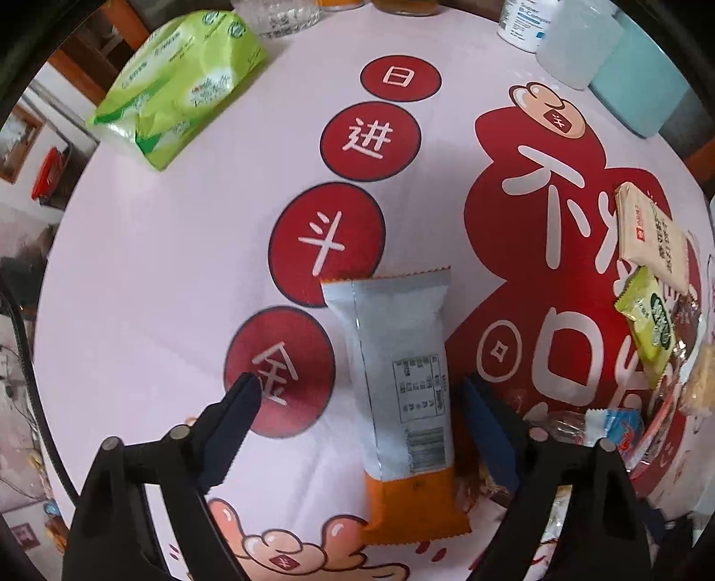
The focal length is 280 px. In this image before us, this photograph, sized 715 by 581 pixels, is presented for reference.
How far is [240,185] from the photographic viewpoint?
0.443ft

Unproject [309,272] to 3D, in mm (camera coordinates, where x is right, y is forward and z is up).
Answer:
(-22, 126, 14)

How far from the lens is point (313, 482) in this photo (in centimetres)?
11.4

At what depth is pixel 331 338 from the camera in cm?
12.2

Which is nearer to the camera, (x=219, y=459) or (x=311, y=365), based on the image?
(x=219, y=459)

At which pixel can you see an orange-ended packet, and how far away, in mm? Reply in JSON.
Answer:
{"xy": [402, 393], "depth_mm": 98}

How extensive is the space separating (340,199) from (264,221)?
0.131 ft

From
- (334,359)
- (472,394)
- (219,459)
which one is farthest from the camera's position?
(334,359)

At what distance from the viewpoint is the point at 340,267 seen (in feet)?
0.41

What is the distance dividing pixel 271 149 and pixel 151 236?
9.4 centimetres

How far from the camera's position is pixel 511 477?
0.06 meters

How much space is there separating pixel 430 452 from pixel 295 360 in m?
0.07

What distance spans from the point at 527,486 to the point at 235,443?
95 mm

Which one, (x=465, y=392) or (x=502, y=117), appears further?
(x=502, y=117)

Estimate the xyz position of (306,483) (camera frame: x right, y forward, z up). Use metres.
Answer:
(-0.025, 0.114, -0.089)

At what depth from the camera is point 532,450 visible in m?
0.06

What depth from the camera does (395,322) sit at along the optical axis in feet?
0.34

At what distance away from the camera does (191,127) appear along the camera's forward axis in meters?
0.14

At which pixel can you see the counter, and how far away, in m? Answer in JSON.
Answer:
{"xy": [148, 268], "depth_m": 0.134}
